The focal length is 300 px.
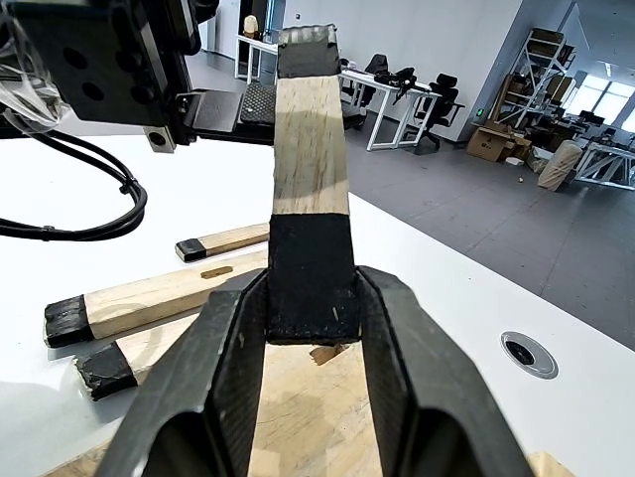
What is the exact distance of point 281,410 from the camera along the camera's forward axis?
0.626ft

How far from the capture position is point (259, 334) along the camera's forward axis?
8.5 cm

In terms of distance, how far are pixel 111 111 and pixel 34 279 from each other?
0.784ft

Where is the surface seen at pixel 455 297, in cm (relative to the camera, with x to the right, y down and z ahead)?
(17.4, 5.1, 37.3)

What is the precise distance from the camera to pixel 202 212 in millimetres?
408

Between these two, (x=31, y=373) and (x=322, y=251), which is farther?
(x=31, y=373)

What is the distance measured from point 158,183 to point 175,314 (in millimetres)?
269

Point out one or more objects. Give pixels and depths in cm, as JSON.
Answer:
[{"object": "wooden leg", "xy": [310, 148], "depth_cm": 12.1}]

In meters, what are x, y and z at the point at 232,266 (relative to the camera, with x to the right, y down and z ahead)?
(-0.082, 0.010, 0.299)

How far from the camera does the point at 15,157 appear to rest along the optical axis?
0.41 meters

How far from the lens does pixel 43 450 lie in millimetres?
169

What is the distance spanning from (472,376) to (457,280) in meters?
0.38

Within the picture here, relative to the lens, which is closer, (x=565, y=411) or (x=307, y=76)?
(x=307, y=76)

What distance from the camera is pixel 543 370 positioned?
12.04 inches

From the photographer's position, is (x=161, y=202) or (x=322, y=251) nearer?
(x=322, y=251)

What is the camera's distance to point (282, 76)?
0.14 metres

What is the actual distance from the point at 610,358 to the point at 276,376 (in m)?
0.39

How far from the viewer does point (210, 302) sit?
0.08 meters
